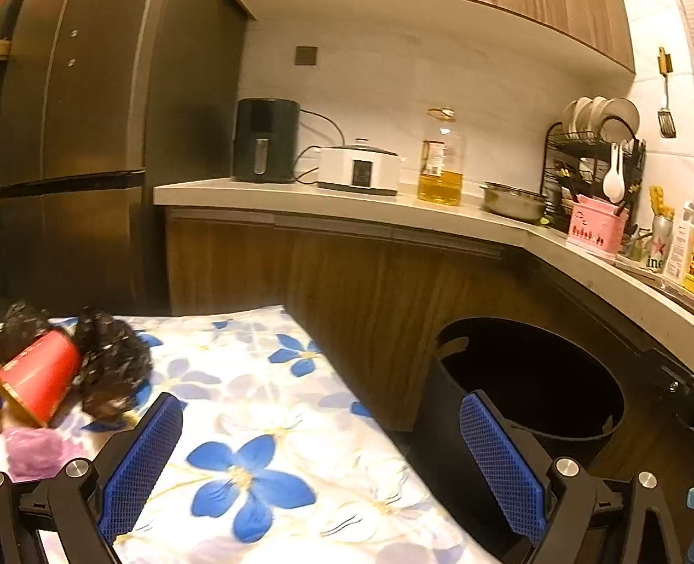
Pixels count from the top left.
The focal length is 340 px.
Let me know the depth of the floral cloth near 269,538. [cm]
17.2cm
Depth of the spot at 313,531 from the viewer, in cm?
18.3cm
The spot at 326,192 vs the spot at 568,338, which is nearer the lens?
the spot at 568,338
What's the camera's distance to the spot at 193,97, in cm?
88.6cm
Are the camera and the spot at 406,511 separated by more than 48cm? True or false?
false
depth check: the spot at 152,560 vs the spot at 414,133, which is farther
the spot at 414,133
